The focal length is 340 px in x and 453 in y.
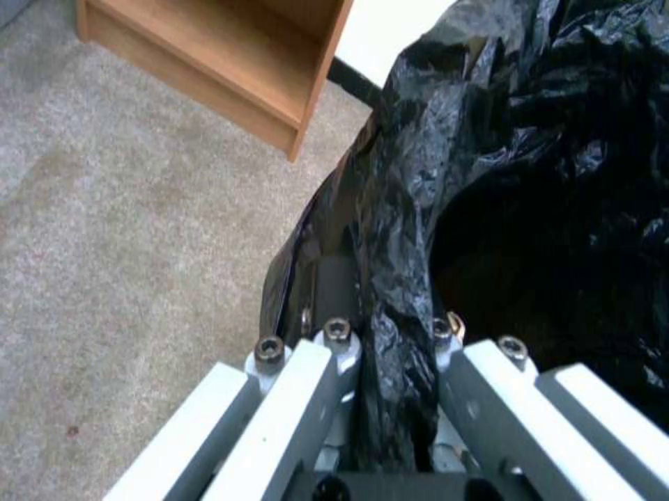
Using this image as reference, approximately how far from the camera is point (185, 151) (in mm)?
553

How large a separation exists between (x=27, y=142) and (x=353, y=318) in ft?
1.75

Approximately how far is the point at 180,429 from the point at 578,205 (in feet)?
0.72

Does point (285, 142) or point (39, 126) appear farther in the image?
point (285, 142)

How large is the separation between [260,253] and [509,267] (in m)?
0.38

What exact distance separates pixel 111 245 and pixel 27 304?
0.09 m

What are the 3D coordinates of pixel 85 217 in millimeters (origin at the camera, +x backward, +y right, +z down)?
(-425, -312, -30)

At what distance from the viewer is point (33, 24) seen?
523 mm

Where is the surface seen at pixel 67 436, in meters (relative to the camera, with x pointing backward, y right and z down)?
(-0.320, -0.251, 0.133)

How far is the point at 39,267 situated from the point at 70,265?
0.091 ft

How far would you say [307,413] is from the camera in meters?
0.07

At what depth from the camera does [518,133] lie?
0.16m

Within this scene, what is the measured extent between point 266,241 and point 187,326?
0.537ft

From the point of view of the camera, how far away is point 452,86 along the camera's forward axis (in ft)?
0.34

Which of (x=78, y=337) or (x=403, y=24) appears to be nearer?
(x=78, y=337)

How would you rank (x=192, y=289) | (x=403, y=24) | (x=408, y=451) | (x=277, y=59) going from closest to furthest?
1. (x=408, y=451)
2. (x=192, y=289)
3. (x=277, y=59)
4. (x=403, y=24)

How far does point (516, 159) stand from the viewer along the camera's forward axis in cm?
17.6

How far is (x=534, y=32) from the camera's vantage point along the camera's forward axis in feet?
0.43

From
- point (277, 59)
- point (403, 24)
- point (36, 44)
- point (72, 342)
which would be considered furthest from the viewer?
point (403, 24)

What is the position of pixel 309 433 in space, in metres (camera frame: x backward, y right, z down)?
(-0.075, -0.005, 0.030)

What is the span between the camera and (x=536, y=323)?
0.746 ft

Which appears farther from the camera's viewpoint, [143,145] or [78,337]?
[143,145]

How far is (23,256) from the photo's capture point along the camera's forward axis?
374 millimetres
